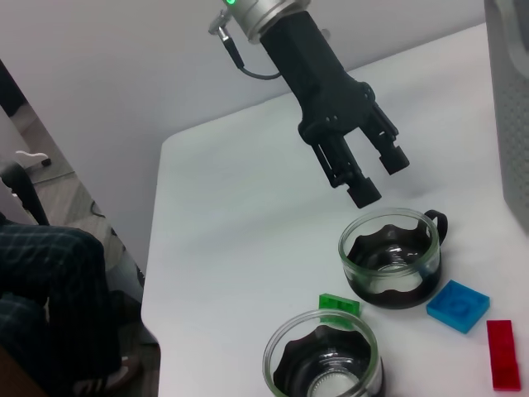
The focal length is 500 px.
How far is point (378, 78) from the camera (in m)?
0.704
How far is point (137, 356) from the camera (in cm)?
144.7
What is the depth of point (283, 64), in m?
0.424
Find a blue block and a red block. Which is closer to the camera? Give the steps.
Blue block: at (458, 306), depth ≈ 36.3 cm
Red block: at (504, 365), depth ≈ 31.9 cm
Compare the depths: 31.9 < 36.3
Answer: red block
